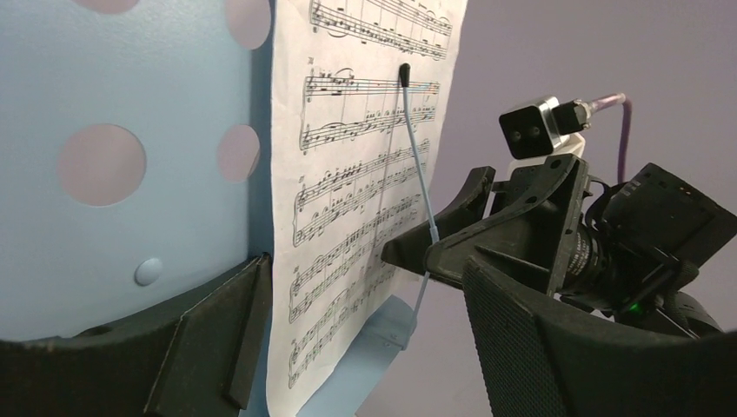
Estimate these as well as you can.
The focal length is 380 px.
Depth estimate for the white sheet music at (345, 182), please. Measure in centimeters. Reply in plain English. That's 19cm.
